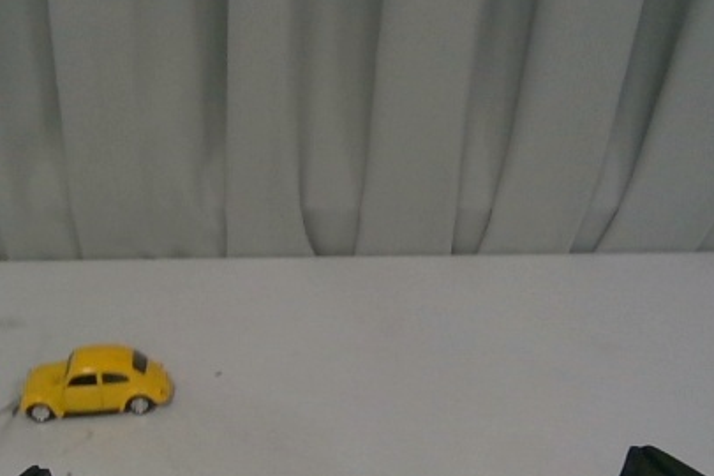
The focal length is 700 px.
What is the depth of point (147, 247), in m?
0.690
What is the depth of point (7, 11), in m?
0.563
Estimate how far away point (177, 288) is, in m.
0.677
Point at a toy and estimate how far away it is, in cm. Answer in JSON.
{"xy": [101, 379], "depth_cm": 48.7}
